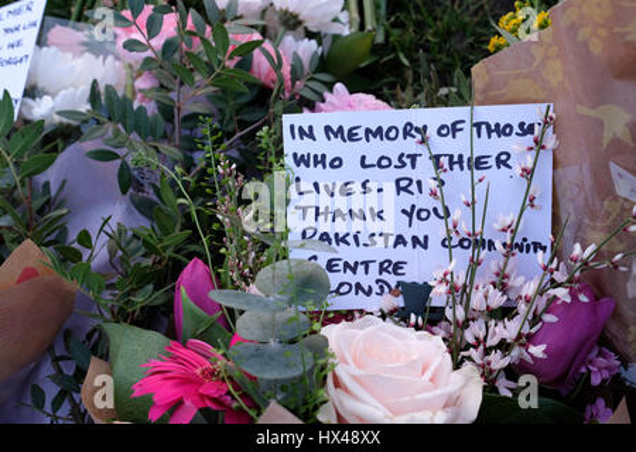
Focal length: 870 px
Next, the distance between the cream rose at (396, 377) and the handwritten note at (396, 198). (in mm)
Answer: Close to 128 millimeters.
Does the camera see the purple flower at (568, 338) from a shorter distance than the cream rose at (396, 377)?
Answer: no
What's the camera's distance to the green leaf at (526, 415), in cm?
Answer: Somewhere near 39.8 centimeters.
